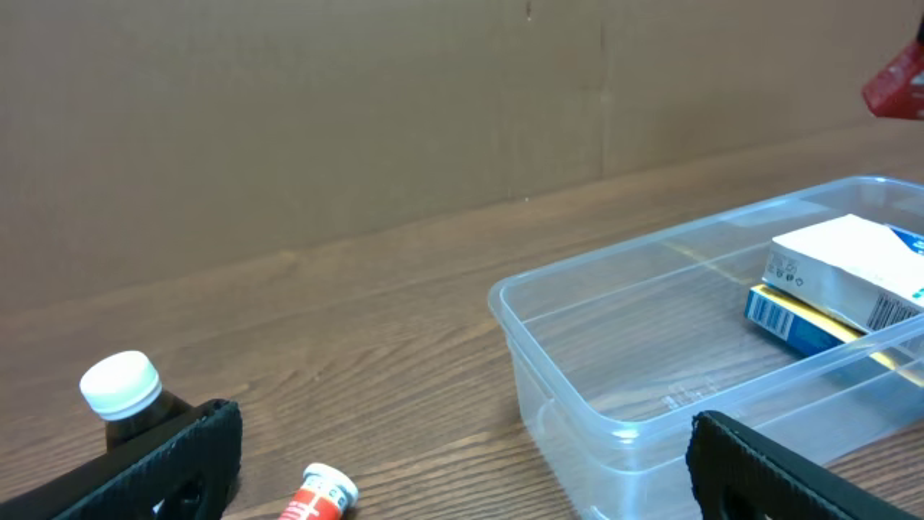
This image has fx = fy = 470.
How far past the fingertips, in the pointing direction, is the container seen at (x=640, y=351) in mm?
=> roughly 216 millimeters
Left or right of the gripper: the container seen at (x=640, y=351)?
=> right
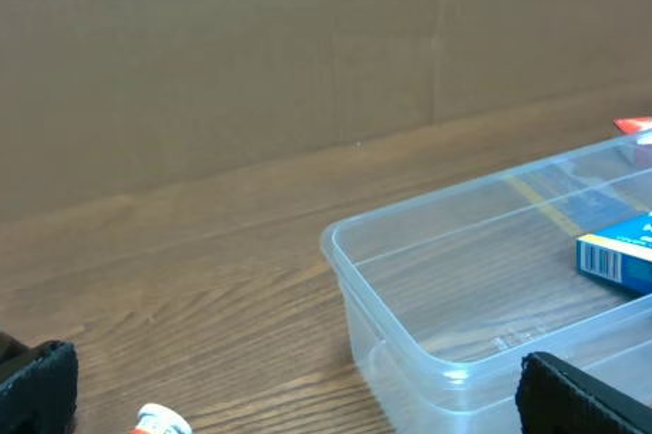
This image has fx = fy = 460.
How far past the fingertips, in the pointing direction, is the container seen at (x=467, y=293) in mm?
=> roughly 214 millimeters
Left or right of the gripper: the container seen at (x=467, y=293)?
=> right
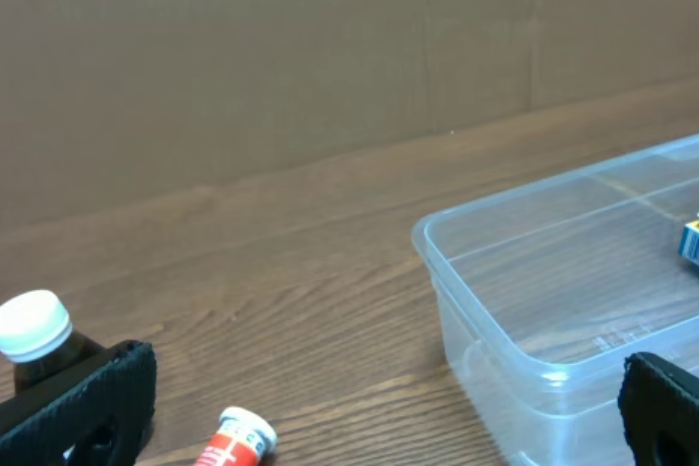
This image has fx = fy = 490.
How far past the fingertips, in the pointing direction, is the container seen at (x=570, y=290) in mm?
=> roughly 219 millimeters
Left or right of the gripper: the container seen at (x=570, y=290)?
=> right
